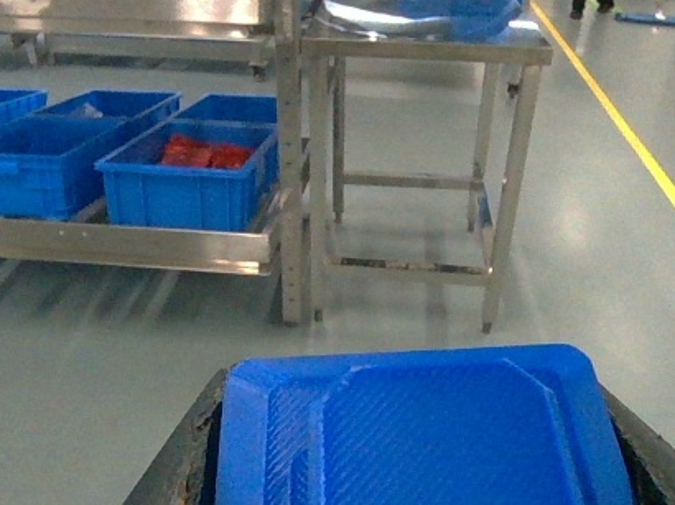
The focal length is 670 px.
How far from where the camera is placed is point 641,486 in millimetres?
72

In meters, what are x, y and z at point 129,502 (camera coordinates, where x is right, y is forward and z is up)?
(-0.021, 0.068, -0.025)

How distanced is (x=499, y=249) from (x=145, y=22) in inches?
39.07

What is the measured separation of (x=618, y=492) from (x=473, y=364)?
21 mm

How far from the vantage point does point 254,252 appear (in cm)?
156.6

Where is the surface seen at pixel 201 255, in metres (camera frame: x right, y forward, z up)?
(-0.320, 1.574, -0.008)

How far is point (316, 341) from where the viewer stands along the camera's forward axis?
70.49 inches

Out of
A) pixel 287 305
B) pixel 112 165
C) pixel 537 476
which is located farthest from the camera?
pixel 287 305

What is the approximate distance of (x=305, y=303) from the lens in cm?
188.4

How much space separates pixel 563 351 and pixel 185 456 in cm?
4.8

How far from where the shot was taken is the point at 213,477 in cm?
7.3

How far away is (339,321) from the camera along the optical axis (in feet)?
6.134

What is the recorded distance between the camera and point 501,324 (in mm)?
1875

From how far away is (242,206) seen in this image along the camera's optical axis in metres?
1.535

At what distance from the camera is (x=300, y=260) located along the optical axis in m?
1.752

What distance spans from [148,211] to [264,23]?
51.3 centimetres

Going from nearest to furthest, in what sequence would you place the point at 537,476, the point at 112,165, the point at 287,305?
the point at 537,476 < the point at 112,165 < the point at 287,305

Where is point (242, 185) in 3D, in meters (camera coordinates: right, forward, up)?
(-0.215, 1.512, 0.152)

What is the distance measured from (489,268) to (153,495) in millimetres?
1739

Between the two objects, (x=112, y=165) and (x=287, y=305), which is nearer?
(x=112, y=165)

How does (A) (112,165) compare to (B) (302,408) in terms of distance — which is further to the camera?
(A) (112,165)

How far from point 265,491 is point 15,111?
2.428m

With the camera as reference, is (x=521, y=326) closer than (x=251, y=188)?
No
